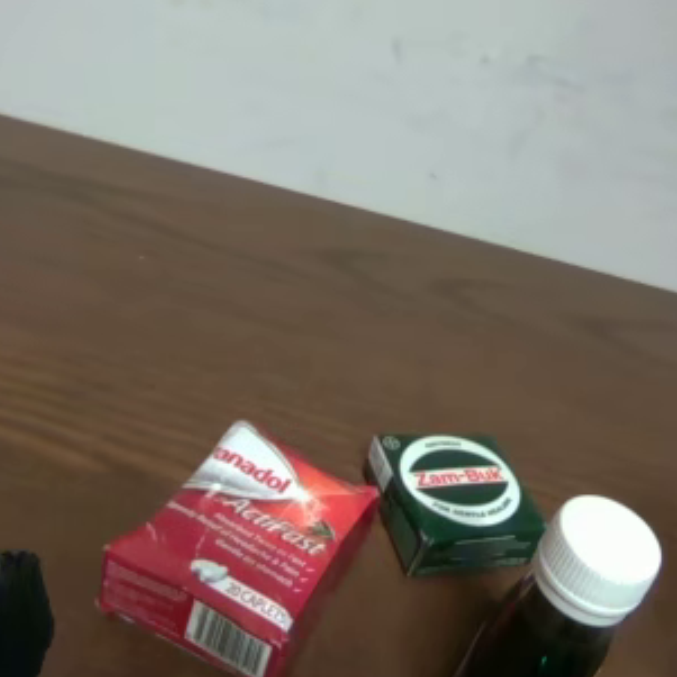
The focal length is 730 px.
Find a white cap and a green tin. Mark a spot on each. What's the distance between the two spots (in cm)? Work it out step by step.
White cap: at (601, 556), depth ~ 19.1 cm
Green tin: at (453, 498), depth ~ 32.6 cm
Gap across the image ~ 3.0 cm
Depth gap = 32.6 - 19.1 = 13.5 cm
Straight-line distance = sqrt(gap across the image**2 + depth gap**2) = sqrt(3.0**2 + 13.5**2) = 13.8 cm
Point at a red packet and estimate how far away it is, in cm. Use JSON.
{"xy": [241, 556], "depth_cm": 25.9}
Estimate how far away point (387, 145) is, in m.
0.611
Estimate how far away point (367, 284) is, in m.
0.531
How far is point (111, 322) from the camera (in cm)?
42.0
